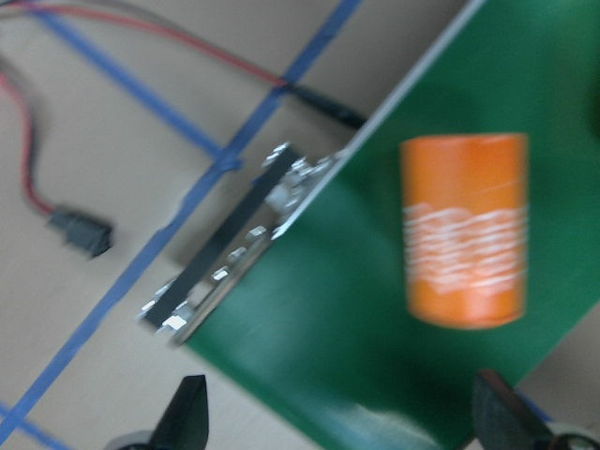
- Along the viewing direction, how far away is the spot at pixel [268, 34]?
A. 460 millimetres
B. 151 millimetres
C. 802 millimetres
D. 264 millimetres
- D
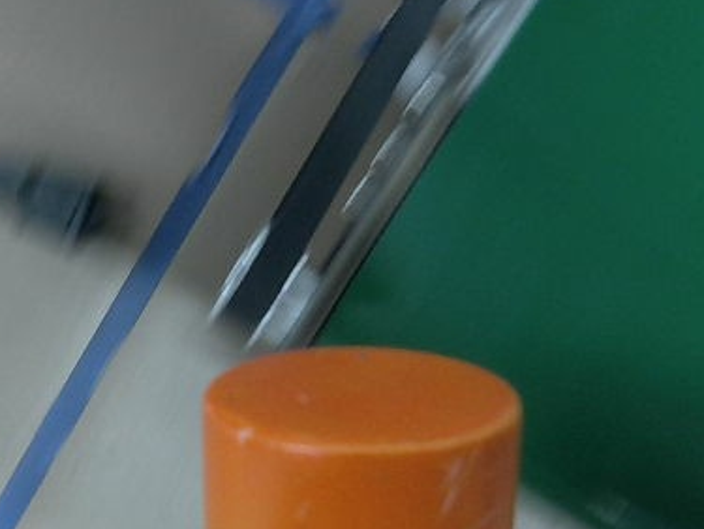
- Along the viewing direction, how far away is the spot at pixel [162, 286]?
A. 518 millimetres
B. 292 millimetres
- B
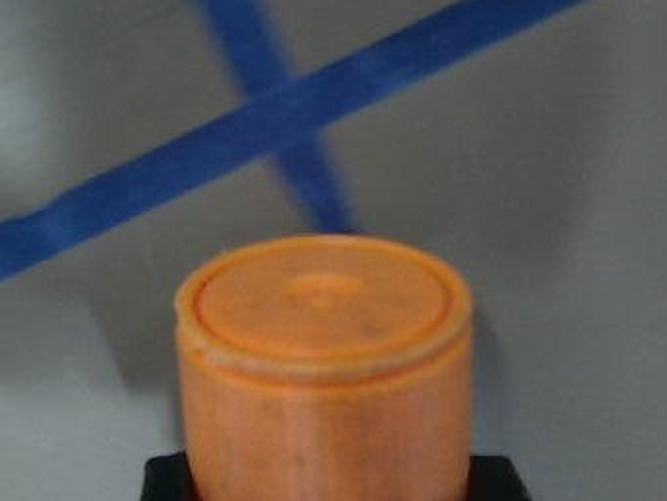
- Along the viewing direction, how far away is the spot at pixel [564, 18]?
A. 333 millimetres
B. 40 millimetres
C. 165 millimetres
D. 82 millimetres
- C
